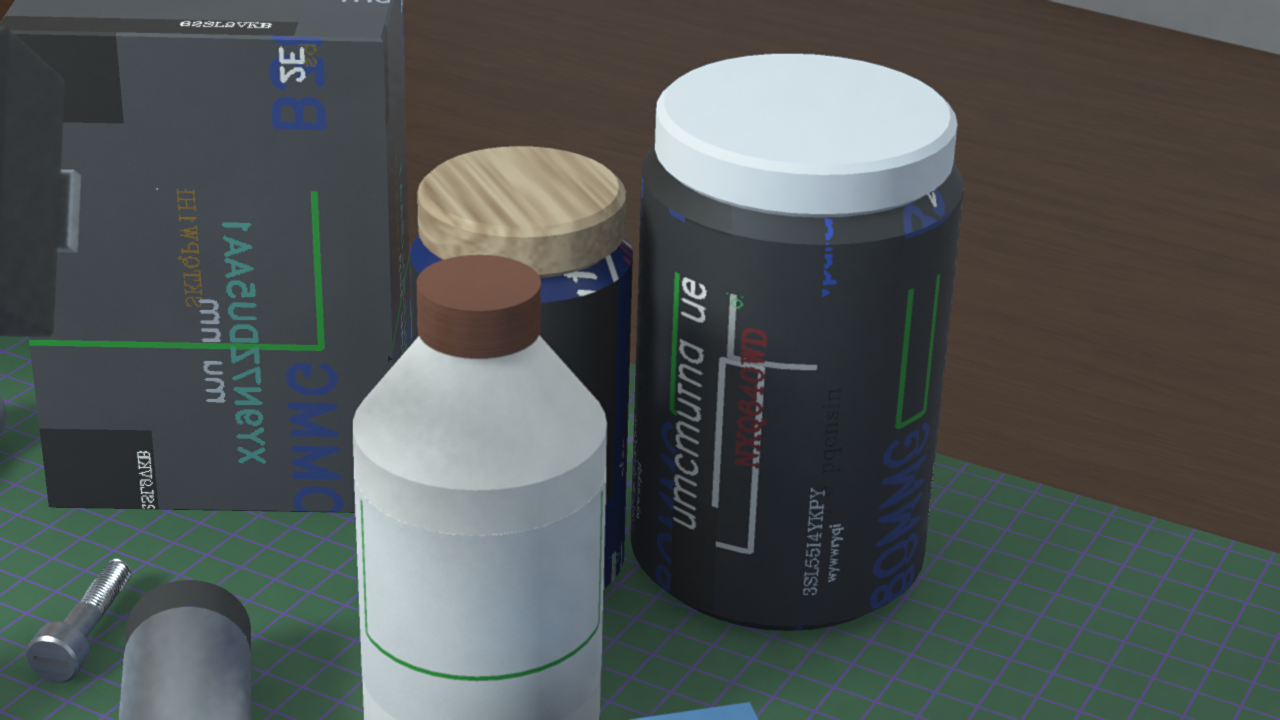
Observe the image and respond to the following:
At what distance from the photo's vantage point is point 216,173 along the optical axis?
0.63 metres

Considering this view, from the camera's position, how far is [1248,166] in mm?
2736

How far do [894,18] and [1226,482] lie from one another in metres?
1.23

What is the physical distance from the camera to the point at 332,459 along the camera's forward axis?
0.68 m

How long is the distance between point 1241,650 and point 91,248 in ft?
1.14

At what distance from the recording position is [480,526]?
541 millimetres

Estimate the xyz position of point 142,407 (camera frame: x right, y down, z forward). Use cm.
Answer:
(-14.8, 1.4, 67.1)

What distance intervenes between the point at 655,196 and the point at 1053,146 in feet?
7.36

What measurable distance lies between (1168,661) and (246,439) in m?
0.28

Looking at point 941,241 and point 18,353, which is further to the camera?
point 18,353

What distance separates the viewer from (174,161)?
2.074ft

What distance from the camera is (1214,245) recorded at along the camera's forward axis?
8.331 ft

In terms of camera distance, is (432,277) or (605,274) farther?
(605,274)

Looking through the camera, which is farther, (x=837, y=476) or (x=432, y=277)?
(x=837, y=476)

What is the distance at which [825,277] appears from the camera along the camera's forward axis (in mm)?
581

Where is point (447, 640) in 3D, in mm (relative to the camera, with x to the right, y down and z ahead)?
(-48, 70, 558)

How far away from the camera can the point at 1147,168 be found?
2.72m

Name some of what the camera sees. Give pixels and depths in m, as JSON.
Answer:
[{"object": "jar", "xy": [792, 336], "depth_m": 0.590}]
